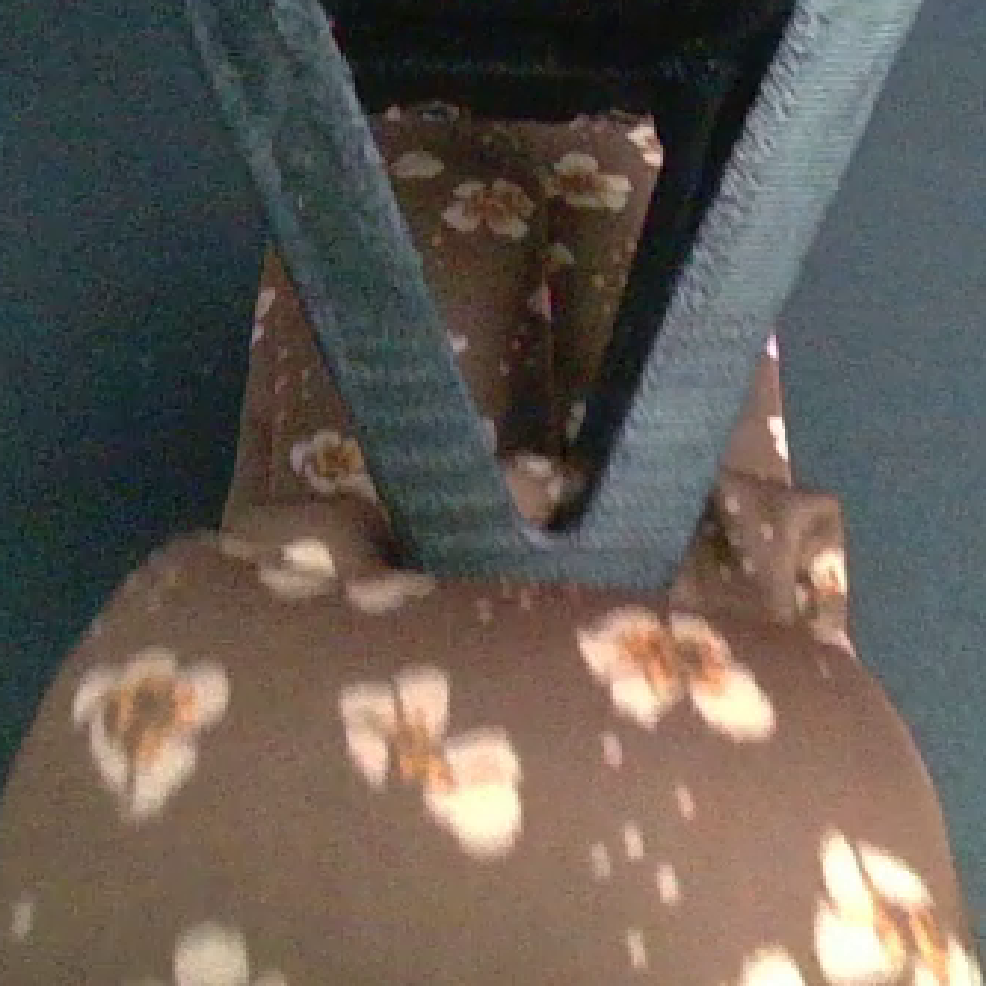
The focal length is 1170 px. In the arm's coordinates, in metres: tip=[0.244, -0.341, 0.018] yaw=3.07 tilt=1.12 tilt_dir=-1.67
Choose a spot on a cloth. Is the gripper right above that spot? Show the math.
Cloth: at (395, 877)
Going straight down, the gripper lands at: (591, 944)
Offset right in the picture ≈ -0.012 m
Offset up in the picture ≈ -0.013 m, after correcting for the viewing angle (in raw pixels, the point is above the landing spot)
Picture right, in the arm's axes = (cos(yaw), sin(yaw)) = (cos(3.07), sin(3.07)) = (-0.997, 0.072)
Picture up, in the arm's axes = (-sin(yaw), cos(yaw)) = (-0.072, -0.997)
Move = offset right × picture right + offset up × picture up = -0.012 × (-0.997, 0.072) + (-0.013) × (-0.072, -0.997) = (0.013, 0.012) m
Goal = tip + move = (0.244, -0.341) + (0.013, 0.012) = (0.257, -0.329) m
Distance to move = √(0.013² + 0.012²) = 0.018 m
Lined up (within 0.02 m)? 0.018 < 0.02, so yes
